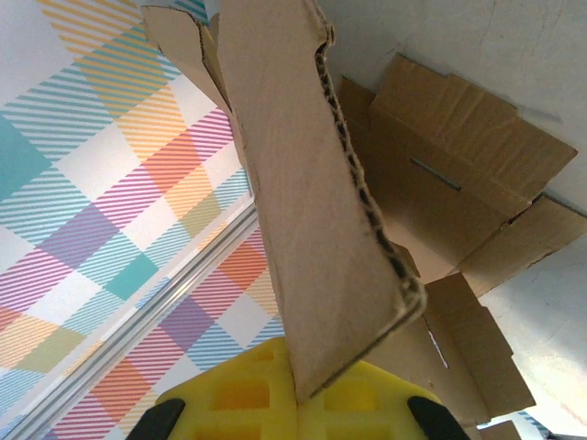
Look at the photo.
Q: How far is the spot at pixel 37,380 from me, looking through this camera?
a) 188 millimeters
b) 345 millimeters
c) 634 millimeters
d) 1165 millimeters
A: c
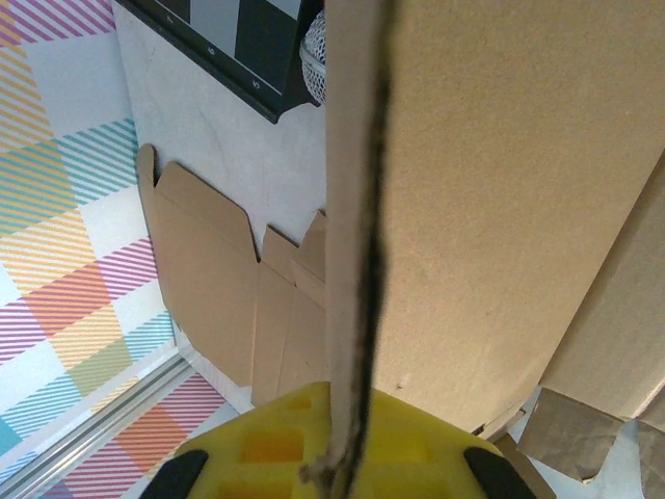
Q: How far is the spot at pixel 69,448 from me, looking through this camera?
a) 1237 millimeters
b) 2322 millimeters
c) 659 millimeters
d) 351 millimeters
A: c
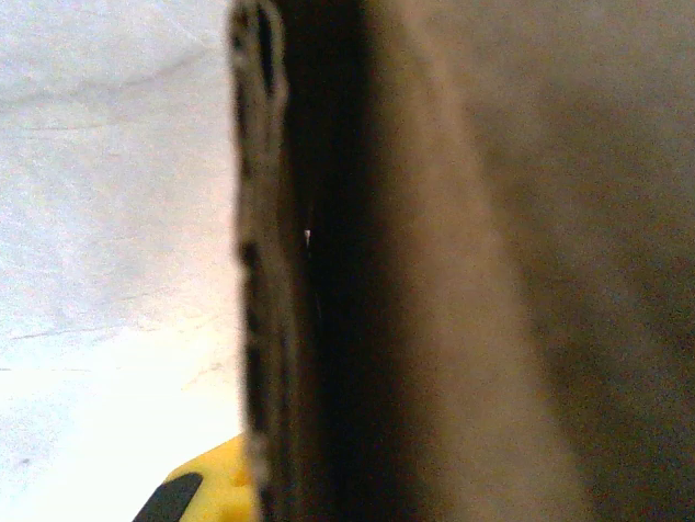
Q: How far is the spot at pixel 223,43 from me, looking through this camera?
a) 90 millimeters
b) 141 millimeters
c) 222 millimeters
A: c
